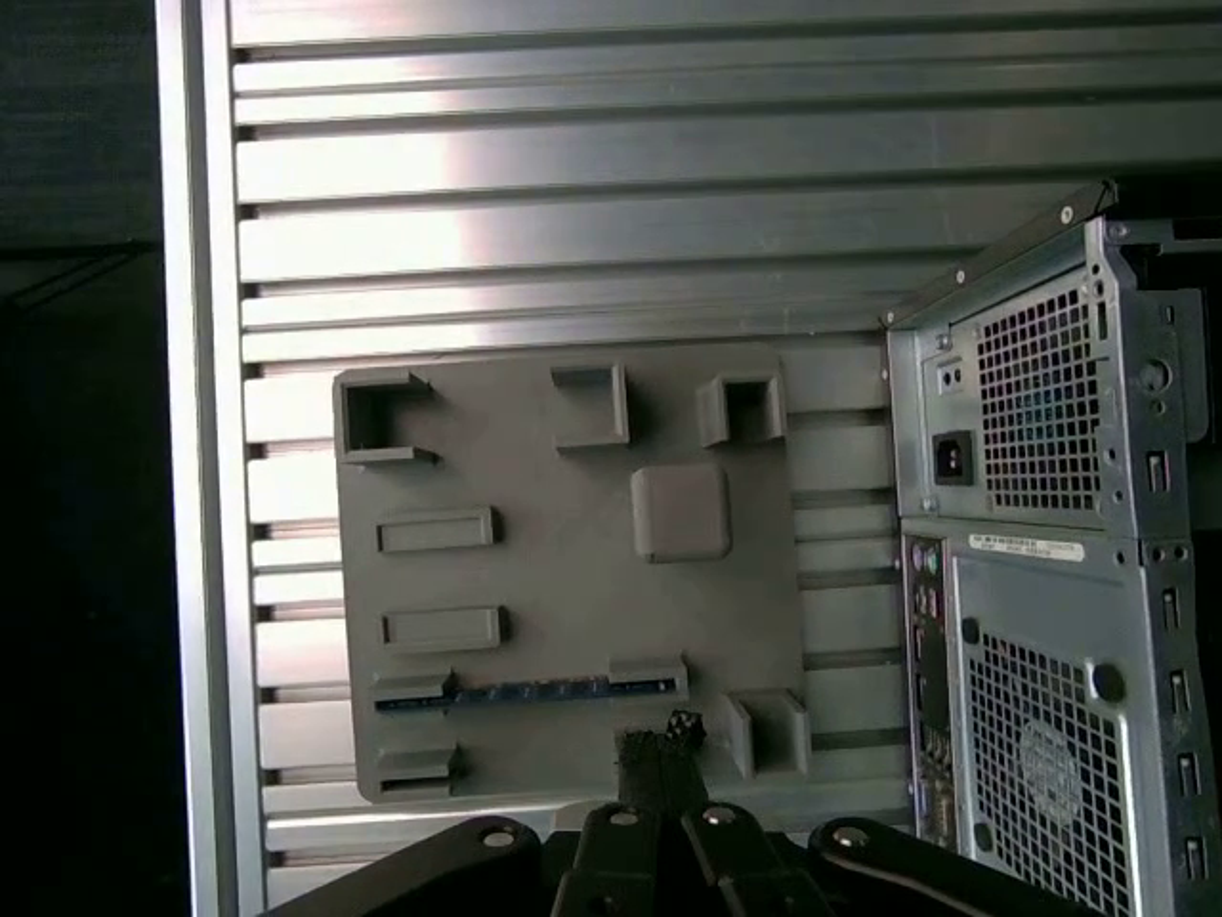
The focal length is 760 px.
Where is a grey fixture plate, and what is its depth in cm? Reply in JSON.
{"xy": [493, 568], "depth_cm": 36.3}
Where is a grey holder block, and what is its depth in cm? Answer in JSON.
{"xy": [739, 405], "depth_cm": 35.8}
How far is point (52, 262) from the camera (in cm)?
114.7
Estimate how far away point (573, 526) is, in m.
0.36
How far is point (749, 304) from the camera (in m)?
0.38
